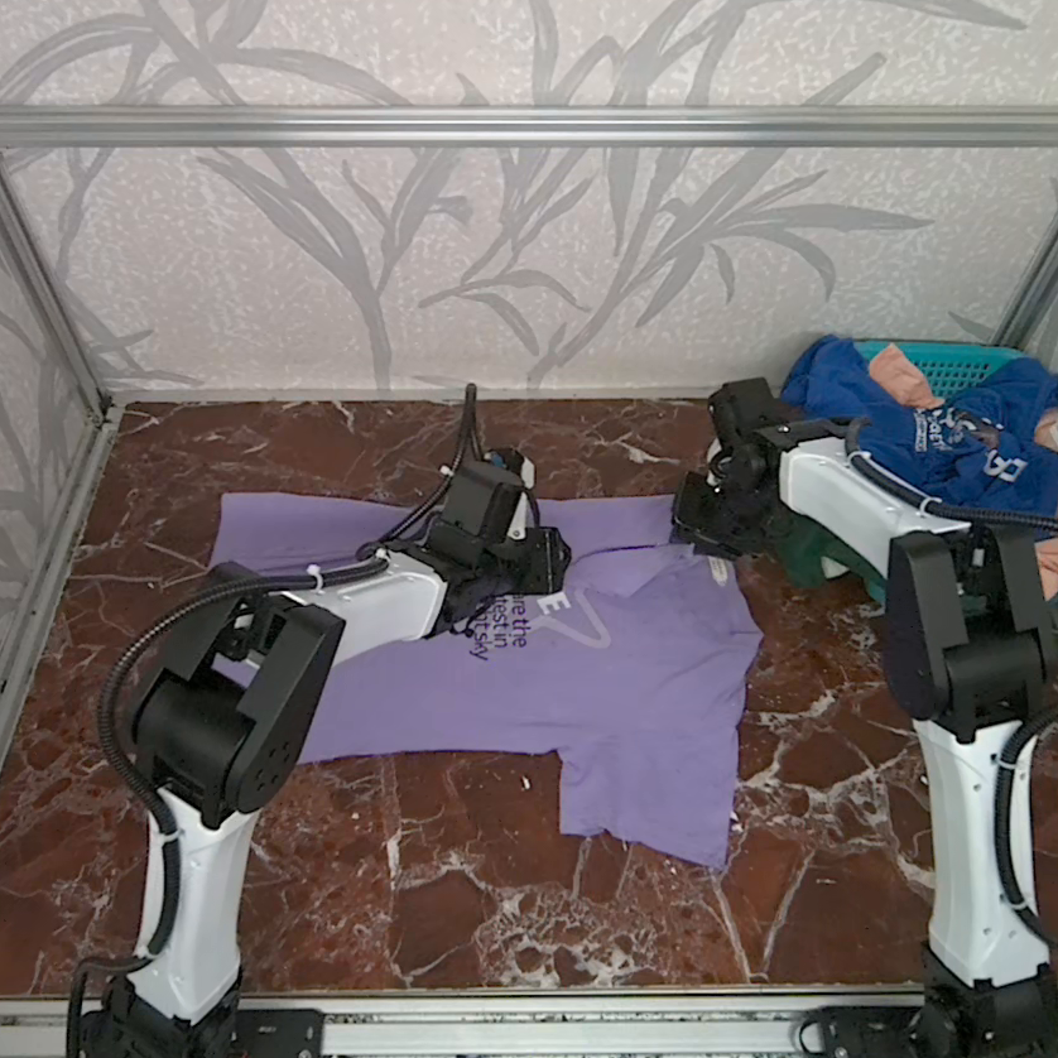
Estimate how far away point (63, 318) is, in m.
1.154
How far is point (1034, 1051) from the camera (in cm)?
68.9
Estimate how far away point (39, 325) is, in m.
1.140
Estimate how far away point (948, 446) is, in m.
1.108
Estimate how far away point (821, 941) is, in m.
0.815
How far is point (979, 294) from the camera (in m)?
1.173
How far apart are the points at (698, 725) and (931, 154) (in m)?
0.676
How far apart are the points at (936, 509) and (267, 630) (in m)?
0.470
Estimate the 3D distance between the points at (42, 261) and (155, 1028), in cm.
83.3
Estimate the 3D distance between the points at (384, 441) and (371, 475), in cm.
6.5
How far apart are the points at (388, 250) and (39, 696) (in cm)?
62.7
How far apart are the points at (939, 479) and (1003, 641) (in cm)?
49.1
